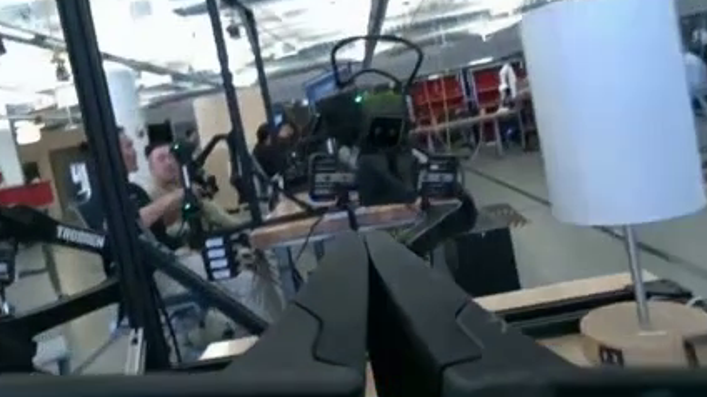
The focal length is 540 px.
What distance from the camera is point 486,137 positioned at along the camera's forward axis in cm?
477.0

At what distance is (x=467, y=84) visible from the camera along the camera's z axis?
4752mm

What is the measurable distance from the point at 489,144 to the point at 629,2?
14.070ft

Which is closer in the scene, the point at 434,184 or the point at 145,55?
the point at 434,184

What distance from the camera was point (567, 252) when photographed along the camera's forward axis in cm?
338.8

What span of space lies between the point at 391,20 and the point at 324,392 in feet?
16.417

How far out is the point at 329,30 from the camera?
474.4cm

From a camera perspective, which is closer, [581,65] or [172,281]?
[581,65]

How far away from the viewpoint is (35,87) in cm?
439.1

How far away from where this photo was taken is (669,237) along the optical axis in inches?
135.96

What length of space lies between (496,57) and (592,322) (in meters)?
4.386

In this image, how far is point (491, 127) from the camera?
4760mm

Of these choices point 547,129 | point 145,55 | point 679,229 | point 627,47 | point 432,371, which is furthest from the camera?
point 145,55

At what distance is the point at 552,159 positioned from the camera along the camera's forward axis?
657 mm

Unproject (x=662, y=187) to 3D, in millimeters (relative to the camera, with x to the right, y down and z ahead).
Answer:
(329, -12, 602)

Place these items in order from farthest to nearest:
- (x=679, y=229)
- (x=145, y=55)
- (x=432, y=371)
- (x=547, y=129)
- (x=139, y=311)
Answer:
(x=145, y=55) → (x=679, y=229) → (x=139, y=311) → (x=547, y=129) → (x=432, y=371)

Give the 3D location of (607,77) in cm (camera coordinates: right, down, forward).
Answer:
(27.0, -13.0, 59.3)

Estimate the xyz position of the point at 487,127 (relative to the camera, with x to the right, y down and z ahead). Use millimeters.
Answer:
(1145, -616, 4762)

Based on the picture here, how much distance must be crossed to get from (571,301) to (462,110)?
13.343 feet

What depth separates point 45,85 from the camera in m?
4.432

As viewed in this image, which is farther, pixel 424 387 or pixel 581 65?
pixel 581 65

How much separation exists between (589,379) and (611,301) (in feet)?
2.877

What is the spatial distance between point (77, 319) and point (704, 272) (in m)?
2.994
